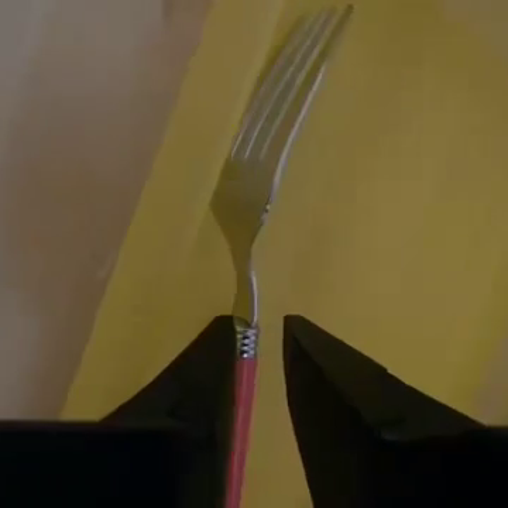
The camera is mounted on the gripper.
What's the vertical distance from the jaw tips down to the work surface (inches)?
1.6 inches.
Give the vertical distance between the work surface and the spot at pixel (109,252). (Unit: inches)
0.0 inches.
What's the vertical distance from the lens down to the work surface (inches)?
5.1 inches.
